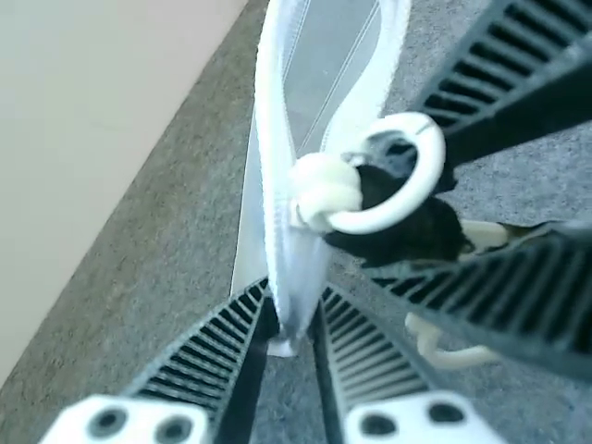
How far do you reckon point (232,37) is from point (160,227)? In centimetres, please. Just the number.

26.6

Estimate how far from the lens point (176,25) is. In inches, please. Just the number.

18.9

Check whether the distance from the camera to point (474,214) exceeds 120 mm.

yes

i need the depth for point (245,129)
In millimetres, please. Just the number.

410

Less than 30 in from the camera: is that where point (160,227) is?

yes

